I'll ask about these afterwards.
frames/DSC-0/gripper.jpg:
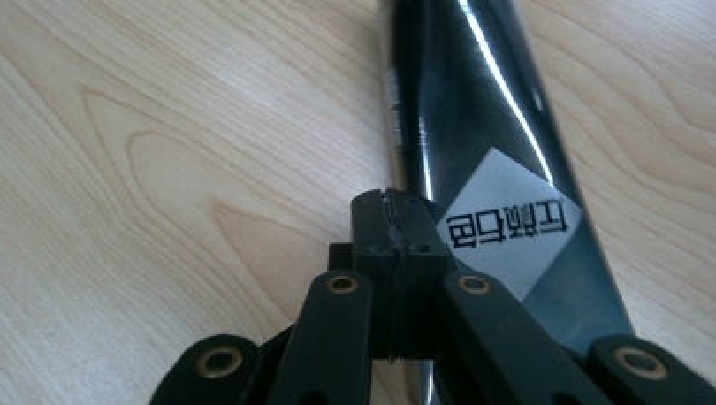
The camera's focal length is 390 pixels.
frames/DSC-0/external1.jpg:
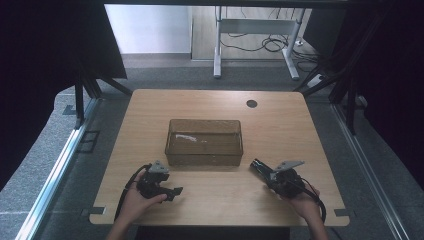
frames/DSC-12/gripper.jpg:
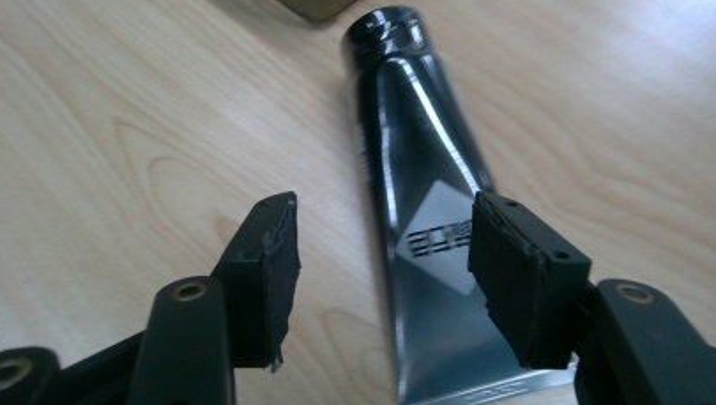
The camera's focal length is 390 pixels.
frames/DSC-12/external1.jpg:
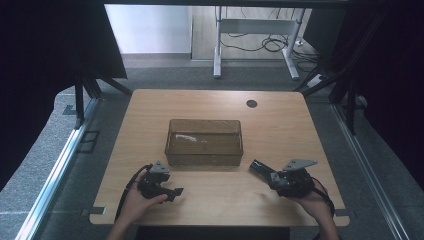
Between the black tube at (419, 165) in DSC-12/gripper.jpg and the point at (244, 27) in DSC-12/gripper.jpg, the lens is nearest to the black tube at (419, 165) in DSC-12/gripper.jpg.
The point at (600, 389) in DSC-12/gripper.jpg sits 6.3 cm from the camera.
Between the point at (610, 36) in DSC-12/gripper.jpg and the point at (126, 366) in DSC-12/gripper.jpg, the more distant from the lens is the point at (610, 36) in DSC-12/gripper.jpg.
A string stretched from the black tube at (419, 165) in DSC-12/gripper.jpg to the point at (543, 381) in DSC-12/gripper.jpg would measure 8.5 cm.
